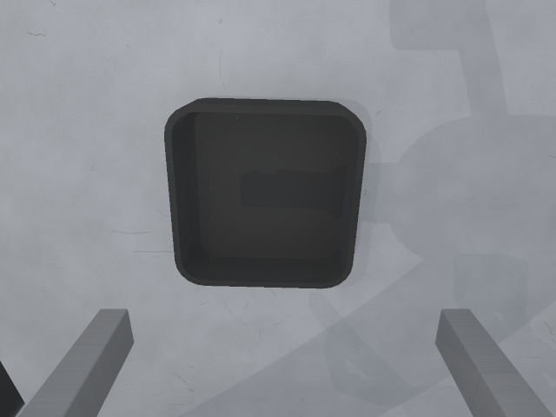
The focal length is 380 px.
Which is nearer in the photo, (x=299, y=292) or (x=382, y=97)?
(x=382, y=97)

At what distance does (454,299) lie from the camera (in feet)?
0.96

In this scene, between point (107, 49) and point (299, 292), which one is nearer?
point (107, 49)

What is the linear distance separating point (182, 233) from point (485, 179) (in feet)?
0.67

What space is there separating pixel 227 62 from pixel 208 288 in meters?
0.16

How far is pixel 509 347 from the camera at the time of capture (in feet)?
1.02

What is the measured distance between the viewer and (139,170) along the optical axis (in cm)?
25.7

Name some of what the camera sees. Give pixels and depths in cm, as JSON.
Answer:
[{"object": "tray", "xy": [264, 191], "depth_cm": 25.9}]

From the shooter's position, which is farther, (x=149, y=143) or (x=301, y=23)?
(x=149, y=143)

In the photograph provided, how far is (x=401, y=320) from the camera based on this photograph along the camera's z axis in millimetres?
301

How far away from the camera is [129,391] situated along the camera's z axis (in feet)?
1.09

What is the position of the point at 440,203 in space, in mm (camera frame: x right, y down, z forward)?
(112, -3, 265)

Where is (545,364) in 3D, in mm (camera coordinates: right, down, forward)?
(222, 130, 317)

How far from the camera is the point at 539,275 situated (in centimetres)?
28.5

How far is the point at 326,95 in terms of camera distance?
0.782 ft

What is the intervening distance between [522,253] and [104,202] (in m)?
0.30

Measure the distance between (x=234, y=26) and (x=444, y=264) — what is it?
0.717 ft

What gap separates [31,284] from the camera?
11.48 inches
